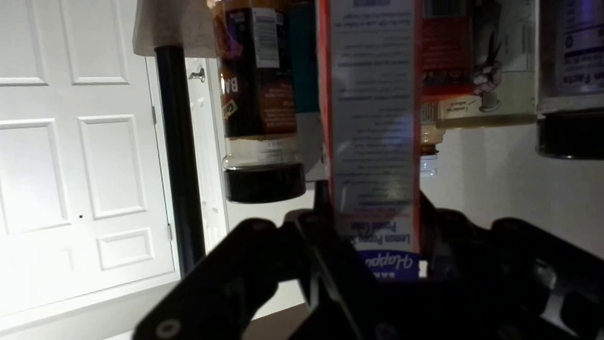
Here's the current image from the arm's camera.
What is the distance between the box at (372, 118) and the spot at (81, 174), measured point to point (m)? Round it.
2.26 metres
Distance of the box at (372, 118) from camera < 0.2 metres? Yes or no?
yes
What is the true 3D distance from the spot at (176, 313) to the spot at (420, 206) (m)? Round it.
0.10 metres
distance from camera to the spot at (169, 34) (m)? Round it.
0.31 metres
